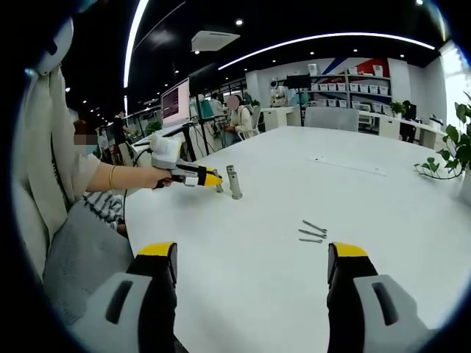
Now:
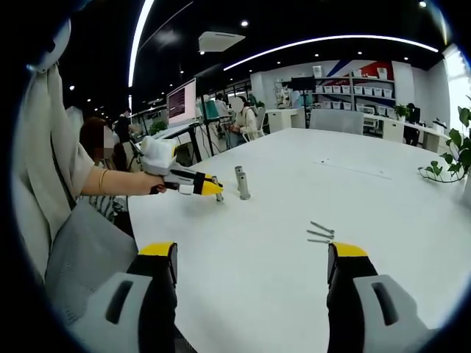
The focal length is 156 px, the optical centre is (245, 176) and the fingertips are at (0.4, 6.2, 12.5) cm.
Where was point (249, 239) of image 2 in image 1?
[242, 238]
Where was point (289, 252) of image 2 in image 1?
[281, 252]
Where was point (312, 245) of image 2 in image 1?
[305, 245]
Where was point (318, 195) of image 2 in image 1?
[311, 194]
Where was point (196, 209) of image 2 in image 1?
[192, 208]
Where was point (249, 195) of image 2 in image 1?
[241, 194]
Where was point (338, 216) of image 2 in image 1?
[331, 214]
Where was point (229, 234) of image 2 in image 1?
[222, 233]
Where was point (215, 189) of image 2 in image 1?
[216, 181]
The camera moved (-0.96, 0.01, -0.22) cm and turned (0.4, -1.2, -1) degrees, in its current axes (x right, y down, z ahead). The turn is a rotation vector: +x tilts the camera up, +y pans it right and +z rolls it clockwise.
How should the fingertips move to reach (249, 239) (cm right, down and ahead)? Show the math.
Match in image 1: (242, 238)
Lens distortion: small
With the camera's turn undone = (242, 238) rotated by (-0.4, 1.2, 1) degrees = (244, 239)
Parallax in x = 244 - 249 = -5 px, too small to triangulate
Estimated depth ≈ 25.8 cm
Right of the camera ≈ 0.7 cm
Down from the camera ≈ 11.0 cm
Offset = (right, down, depth) - fingertips = (0.7, 11.0, 25.8) - (0.4, 6.2, 12.5) = (0.3, 4.8, 13.3) cm
If I closed now, would that point be between the fingertips? no
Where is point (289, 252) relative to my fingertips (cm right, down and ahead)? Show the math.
Match in image 1: (281, 252)
Lens distortion: too large to triangulate
Estimated depth ≈ 21.7 cm
Right of the camera ≈ 6.9 cm
Down from the camera ≈ 11.9 cm
Offset = (right, down, depth) - fingertips = (6.9, 11.9, 21.7) - (0.4, 6.2, 12.5) = (6.5, 5.7, 9.2) cm
If I closed now, would that point be between the fingertips? no
